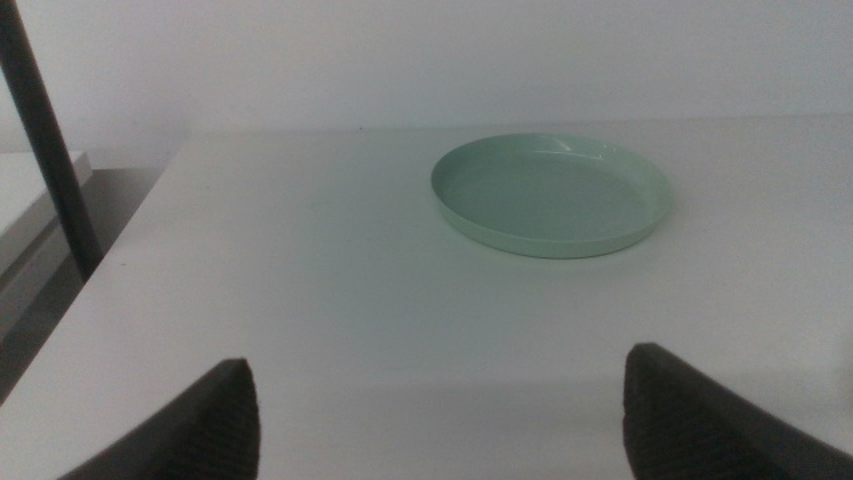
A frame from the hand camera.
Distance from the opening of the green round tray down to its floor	15 mm
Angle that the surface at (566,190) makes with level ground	1 degree
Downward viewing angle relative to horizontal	32 degrees
